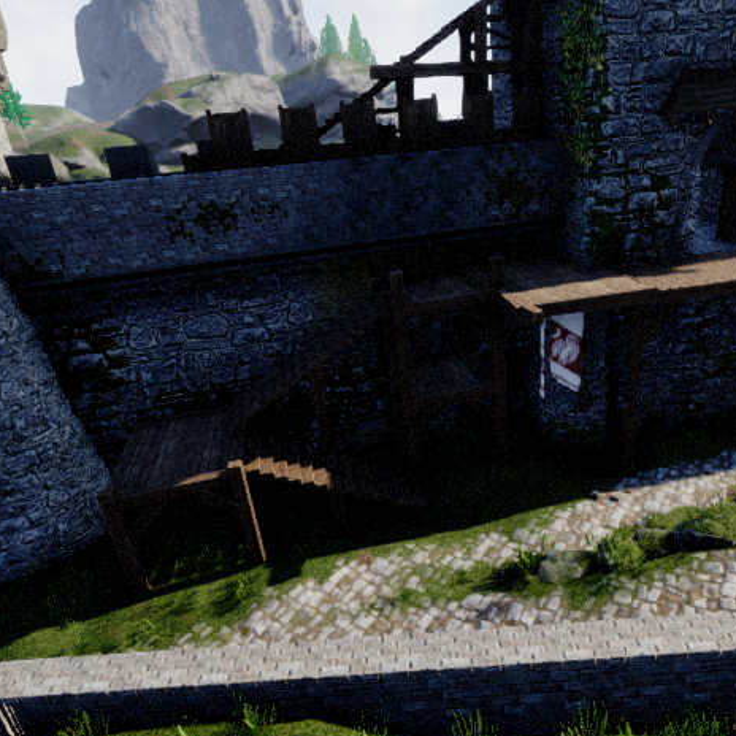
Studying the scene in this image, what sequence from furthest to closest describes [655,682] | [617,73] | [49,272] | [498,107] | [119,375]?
1. [498,107]
2. [119,375]
3. [49,272]
4. [617,73]
5. [655,682]

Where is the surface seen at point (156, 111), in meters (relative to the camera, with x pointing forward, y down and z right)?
(79.75, -39.75, -32.32)

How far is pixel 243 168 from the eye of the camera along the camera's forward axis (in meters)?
15.3

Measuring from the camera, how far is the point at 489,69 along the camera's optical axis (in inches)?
643

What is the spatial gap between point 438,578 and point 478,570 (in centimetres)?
104

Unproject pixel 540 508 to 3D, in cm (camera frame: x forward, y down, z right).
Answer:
(1465, 407, 507)

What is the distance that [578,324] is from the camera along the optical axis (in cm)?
1390

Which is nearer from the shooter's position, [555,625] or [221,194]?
[555,625]

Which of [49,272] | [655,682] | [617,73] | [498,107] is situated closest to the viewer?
[655,682]

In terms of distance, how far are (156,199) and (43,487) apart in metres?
8.69

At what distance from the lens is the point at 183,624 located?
1333 centimetres

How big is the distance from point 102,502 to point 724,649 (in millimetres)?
12583

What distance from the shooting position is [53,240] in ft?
49.2

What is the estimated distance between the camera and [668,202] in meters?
15.3

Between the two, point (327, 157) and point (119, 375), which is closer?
point (327, 157)

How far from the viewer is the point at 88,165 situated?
6885 centimetres

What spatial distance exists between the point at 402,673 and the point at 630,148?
1530 cm

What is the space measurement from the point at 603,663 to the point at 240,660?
454 cm

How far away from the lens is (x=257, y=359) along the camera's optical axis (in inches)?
705

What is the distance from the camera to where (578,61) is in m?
14.6

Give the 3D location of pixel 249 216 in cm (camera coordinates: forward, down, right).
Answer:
(1559, -464, -352)

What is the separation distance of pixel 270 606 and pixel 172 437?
5.59 metres

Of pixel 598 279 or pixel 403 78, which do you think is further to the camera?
pixel 403 78
